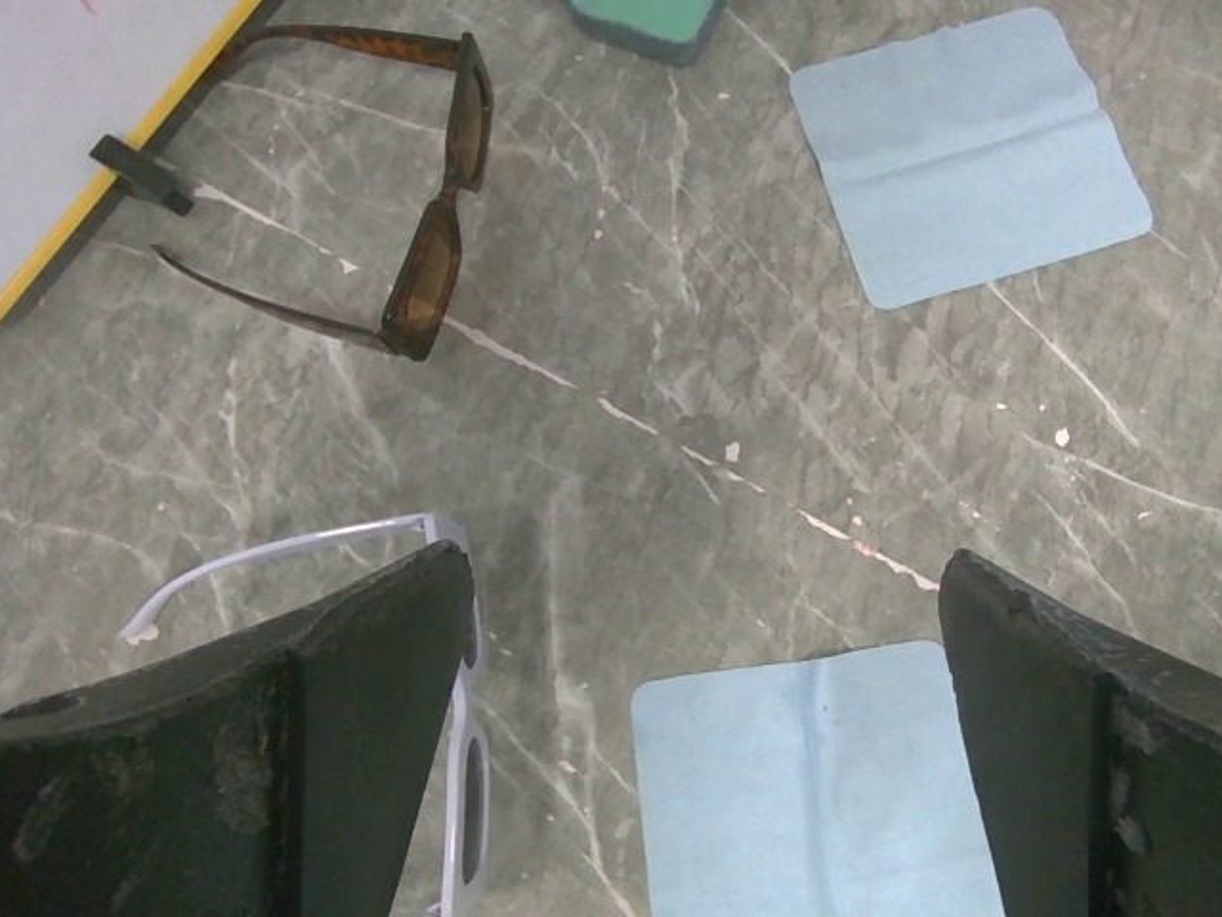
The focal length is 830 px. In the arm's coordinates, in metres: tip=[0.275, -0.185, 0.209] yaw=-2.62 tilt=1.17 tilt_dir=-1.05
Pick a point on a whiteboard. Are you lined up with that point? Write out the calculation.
Whiteboard: at (54, 71)
Where the gripper would land if it went straight down: (726, 638)
Error right in the picture ≈ -0.288 m
Error up in the picture ≈ 0.230 m
Picture right, in the arm's axes = (cos(yaw), sin(yaw)) = (cos(-2.62), sin(-2.62)) = (-0.867, -0.498)
Picture up, in the arm's axes = (-sin(yaw), cos(yaw)) = (0.498, -0.867)
Move = error right × picture right + error up × picture up = -0.288 × (-0.867, -0.498) + 0.230 × (0.498, -0.867) = (0.364, -0.056) m
Target = tip + move = (0.275, -0.185) + (0.364, -0.056) = (0.639, -0.241) m
Length of the move = √(0.364² + (-0.056)²) = 0.368 m
Lined up (within 0.02 m)? 0.368 ≥ 0.02, so no
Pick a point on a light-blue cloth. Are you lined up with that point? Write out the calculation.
Light-blue cloth: at (959, 128)
Where the gripper would land if it went straight down: (726, 638)
Error right in the picture ≈ 0.110 m
Error up in the picture ≈ 0.237 m
Picture right, in the arm's axes = (cos(yaw), sin(yaw)) = (cos(-2.62), sin(-2.62)) = (-0.867, -0.498)
Picture up, in the arm's axes = (-sin(yaw), cos(yaw)) = (0.498, -0.867)
Move = error right × picture right + error up × picture up = 0.110 × (-0.867, -0.498) + 0.237 × (0.498, -0.867) = (0.023, -0.260) m
Target = tip + move = (0.275, -0.185) + (0.023, -0.260) = (0.298, -0.445) m
Length of the move = √(0.023² + (-0.260)²) = 0.261 m
Lined up (within 0.02 m)? 0.261 ≥ 0.02, so no
